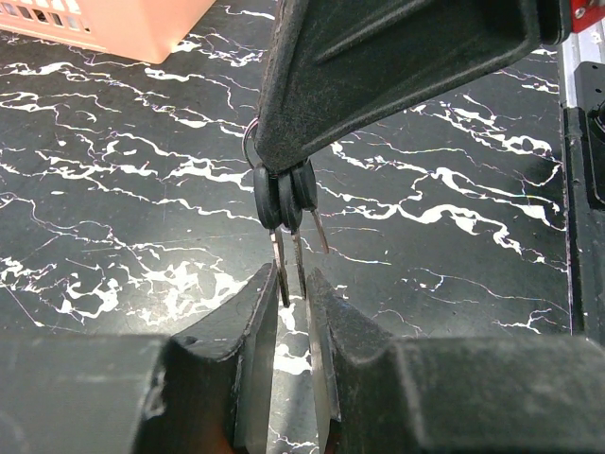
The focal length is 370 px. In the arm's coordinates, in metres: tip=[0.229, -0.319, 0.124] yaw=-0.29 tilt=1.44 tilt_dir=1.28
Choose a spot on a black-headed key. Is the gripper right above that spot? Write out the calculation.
Black-headed key: pixel (266, 184)
Going straight down, the gripper lands at: (289, 351)
Gap right in the picture ≈ -0.009 m
Gap up in the picture ≈ 0.012 m
Picture right, in the arm's axes = (cos(yaw), sin(yaw)) = (cos(-0.29), sin(-0.29)) = (0.958, -0.286)
Picture up, in the arm's axes = (-sin(yaw), cos(yaw)) = (0.286, 0.958)
Move = gap right · picture right + gap up · picture up = -0.009 · (0.958, -0.286) + 0.012 · (0.286, 0.958) = (-0.005, 0.014) m
New position = tip + move = (0.229, -0.319) + (-0.005, 0.014) = (0.224, -0.305) m
Length of the move = √((-0.005)² + 0.014²) = 0.015 m
Lined up (within 0.02 m)? 0.015 < 0.02, so yes
